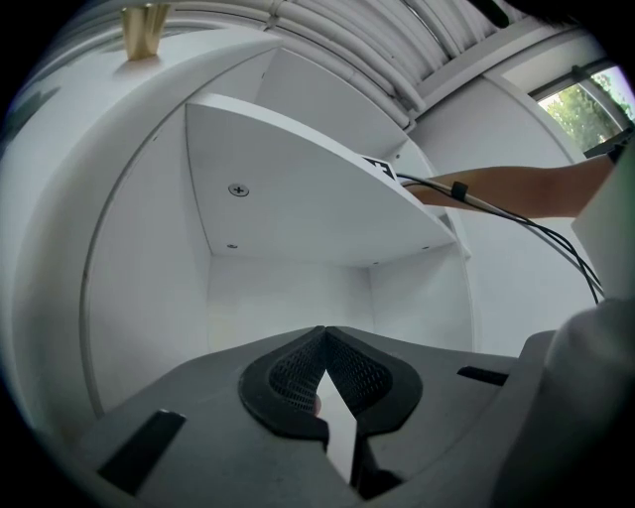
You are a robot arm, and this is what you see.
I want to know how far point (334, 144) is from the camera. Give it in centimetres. 7.9 centimetres
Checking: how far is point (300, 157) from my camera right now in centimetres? 7.8 centimetres
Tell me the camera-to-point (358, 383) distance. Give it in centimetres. 6.8 centimetres
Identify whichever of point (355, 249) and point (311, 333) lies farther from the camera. point (355, 249)
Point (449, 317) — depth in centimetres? 23.3 centimetres
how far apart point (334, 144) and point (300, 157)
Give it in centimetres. 2.3 centimetres
